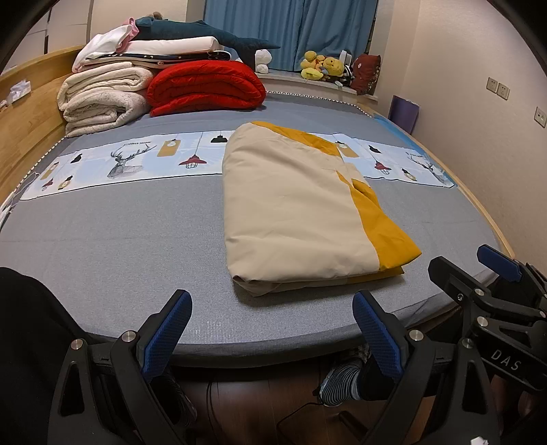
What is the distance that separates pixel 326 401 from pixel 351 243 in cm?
46.8

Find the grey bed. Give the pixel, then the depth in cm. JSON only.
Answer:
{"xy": [120, 246], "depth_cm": 31.3}

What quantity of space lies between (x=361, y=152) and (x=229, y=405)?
0.935m

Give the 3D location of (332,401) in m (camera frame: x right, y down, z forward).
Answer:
(0.160, 0.447, 0.412)

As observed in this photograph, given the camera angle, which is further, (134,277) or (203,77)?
(203,77)

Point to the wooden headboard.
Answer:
(31, 113)

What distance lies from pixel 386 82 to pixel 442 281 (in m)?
1.806

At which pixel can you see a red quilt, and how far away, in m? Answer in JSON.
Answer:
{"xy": [205, 89], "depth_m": 0.771}

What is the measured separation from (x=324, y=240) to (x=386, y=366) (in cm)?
21.2

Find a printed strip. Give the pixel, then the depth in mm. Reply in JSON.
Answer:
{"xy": [137, 161], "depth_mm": 516}

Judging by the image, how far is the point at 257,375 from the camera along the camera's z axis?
0.492m

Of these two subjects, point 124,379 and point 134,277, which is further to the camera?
point 134,277

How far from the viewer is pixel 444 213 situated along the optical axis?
0.513 meters

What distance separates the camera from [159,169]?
1.603 feet

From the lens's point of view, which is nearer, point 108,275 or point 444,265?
point 444,265

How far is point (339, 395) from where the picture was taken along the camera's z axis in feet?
1.303

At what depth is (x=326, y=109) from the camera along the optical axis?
1.113 m

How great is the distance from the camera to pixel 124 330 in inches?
8.53

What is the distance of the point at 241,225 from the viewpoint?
28.0 cm

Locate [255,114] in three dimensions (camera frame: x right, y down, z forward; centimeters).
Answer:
(-7.6, -53.7, 85.7)

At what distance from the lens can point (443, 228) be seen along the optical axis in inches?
18.07
